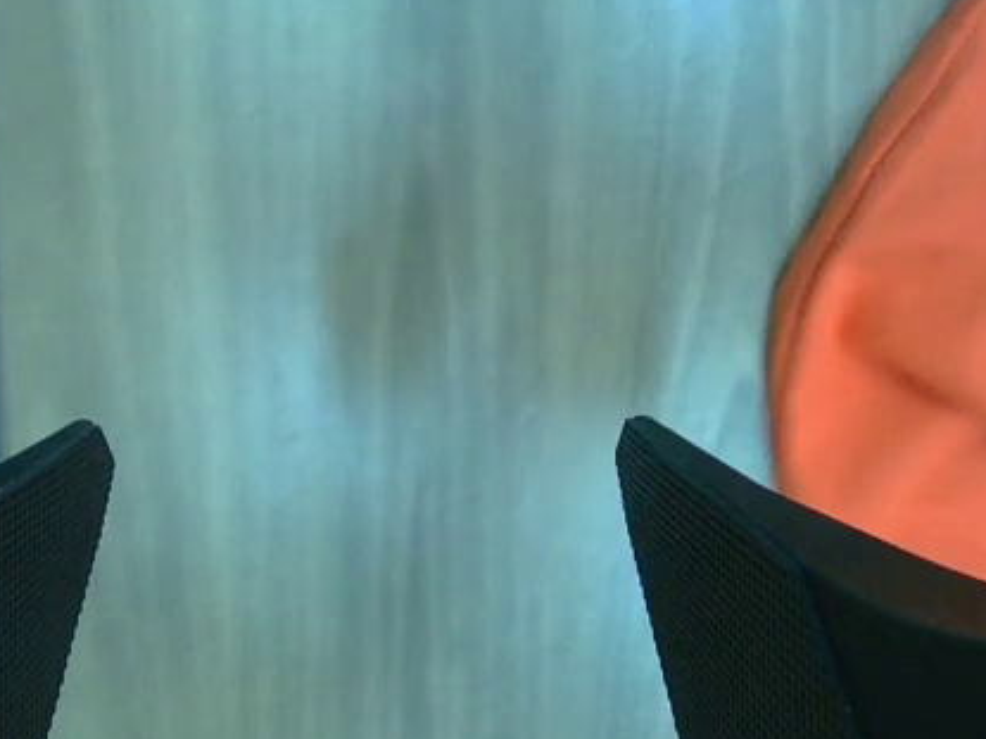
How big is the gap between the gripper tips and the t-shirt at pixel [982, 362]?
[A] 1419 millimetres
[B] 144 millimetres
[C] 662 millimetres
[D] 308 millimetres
B
